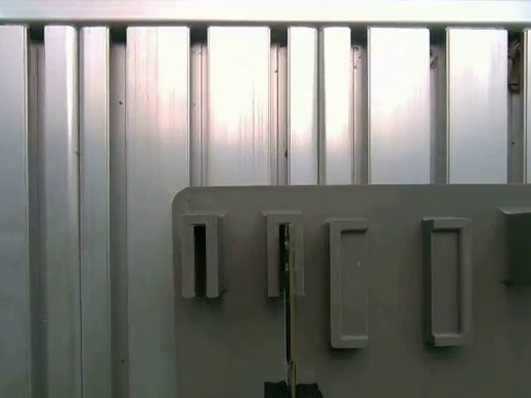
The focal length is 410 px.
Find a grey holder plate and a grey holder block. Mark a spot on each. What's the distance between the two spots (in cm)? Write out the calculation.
Grey holder plate: at (444, 302), depth ~ 18.6 cm
Grey holder block: at (446, 235), depth ~ 18.6 cm
Difference across the image ~ 3.1 cm
Depth difference = 18.6 - 18.6 = 0.0 cm
Total distance = sqrt(difference across the image**2 + depth difference**2) = sqrt(3.1**2 + 0.0**2) = 3.1 cm
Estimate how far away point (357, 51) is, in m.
0.203
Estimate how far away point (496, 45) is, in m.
0.201
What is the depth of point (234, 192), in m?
0.193
